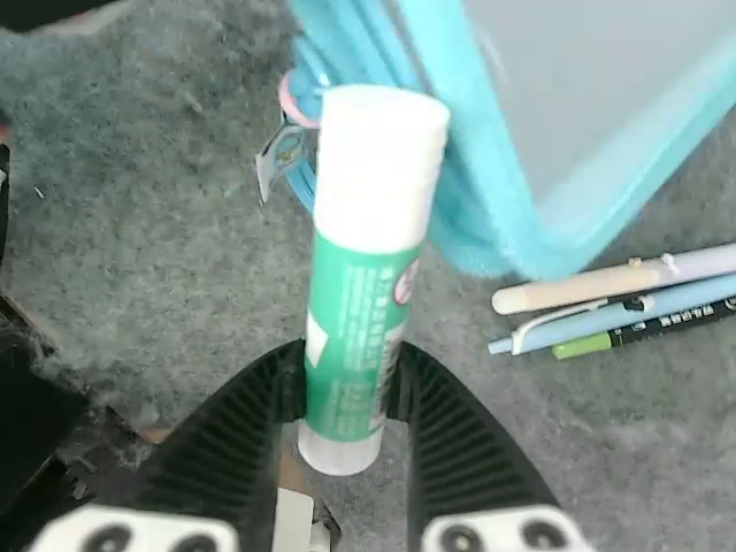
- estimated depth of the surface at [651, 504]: 0.291 meters
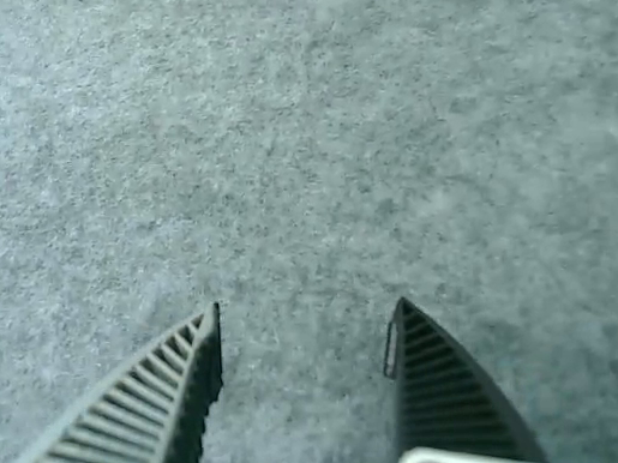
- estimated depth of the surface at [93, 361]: 0.171 meters
